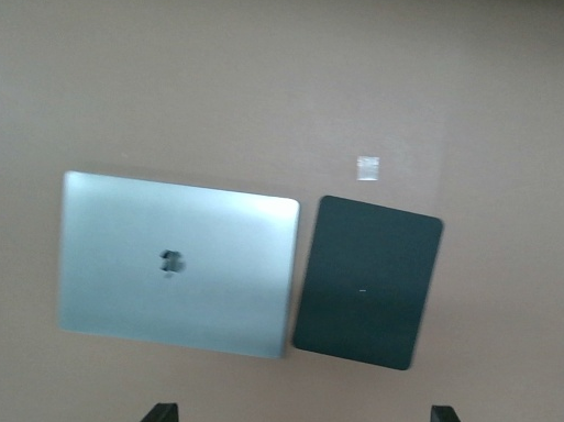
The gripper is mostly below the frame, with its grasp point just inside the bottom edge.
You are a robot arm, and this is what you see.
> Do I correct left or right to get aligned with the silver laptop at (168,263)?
left
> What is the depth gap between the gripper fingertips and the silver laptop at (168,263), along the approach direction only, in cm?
~38.8 centimeters
